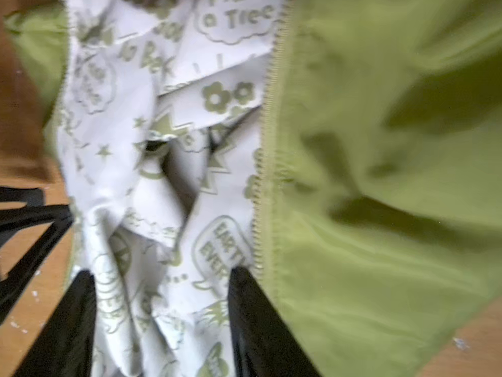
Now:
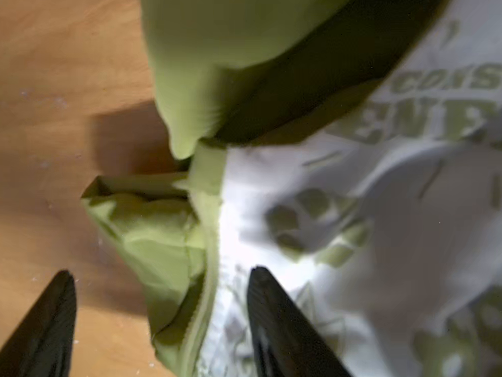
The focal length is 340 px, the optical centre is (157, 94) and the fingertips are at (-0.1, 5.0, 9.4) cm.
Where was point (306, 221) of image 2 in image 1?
out of view
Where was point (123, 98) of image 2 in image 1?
out of view
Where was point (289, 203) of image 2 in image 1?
out of view
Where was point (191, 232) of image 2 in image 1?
[59, 15]
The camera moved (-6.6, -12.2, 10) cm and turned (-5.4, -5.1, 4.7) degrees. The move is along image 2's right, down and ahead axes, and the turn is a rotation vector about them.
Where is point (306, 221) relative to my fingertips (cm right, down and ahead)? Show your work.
Match in image 1: out of view, so can't triangulate
Depth by eye ≈ 9.3 cm
Right of the camera ≈ 4.1 cm
Down from the camera ≈ 3.3 cm
Offset = (right, down, depth) - fingertips = (4.1, 3.3, 9.3) - (-0.1, 5.0, 9.4) = (4.2, -1.7, -0.1) cm
Is that point where the fingertips would close? maybe
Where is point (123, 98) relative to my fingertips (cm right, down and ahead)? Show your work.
Match in image 1: out of view, so can't triangulate
Depth by eye ≈ 18.6 cm
Right of the camera = (x - centre x) × depth / focal length = (123 - 157) × 18.6 / 340 = -1.9 cm
Down from the camera = (y - centre y) × depth / focal length = (98 - 94) × 18.6 / 340 = 0.2 cm
Offset = (right, down, depth) - fingertips = (-1.9, 0.2, 18.6) - (-0.1, 5.0, 9.4) = (-1.8, -4.8, 9.2) cm
Is that point where the fingertips would close? no
